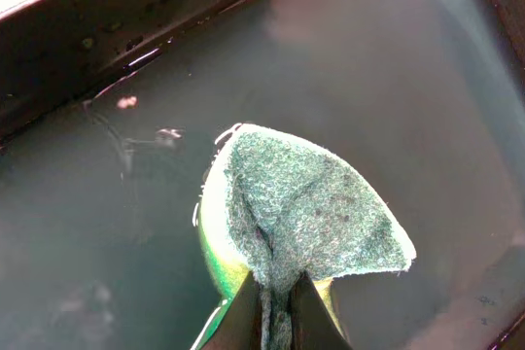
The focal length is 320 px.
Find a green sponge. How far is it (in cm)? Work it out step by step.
Position in the image: (297, 218)
Edge pixels: (228, 140), (327, 288)
Apparent size = sqrt((327 - 228)**2 + (288 - 140)**2) = 178 px
Physical size ~ 5.3 cm
Distance from the camera = focal length * physical size / apparent size = 320 * 5.3 / 178 = 9.5 cm
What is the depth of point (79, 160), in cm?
9.6
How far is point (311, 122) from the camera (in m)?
0.115
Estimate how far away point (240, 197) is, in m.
0.091
